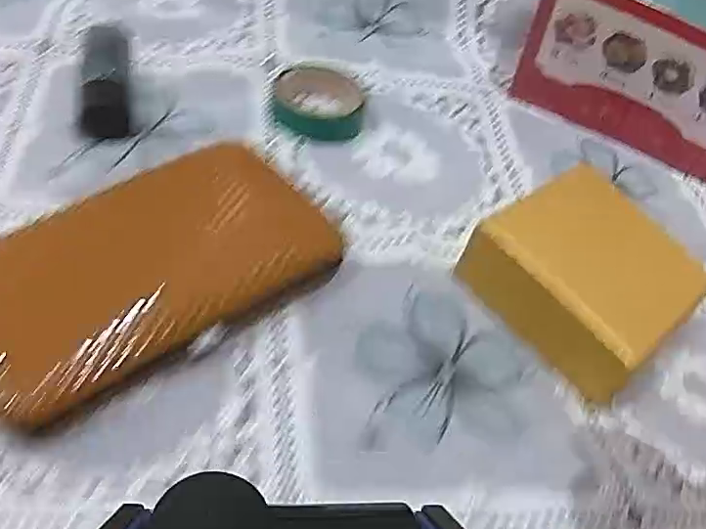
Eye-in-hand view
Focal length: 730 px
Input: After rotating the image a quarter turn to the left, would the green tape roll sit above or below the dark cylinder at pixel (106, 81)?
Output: Above
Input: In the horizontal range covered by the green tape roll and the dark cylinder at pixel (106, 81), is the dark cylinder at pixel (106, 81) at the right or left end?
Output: Left
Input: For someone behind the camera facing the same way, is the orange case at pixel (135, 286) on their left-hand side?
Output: Yes
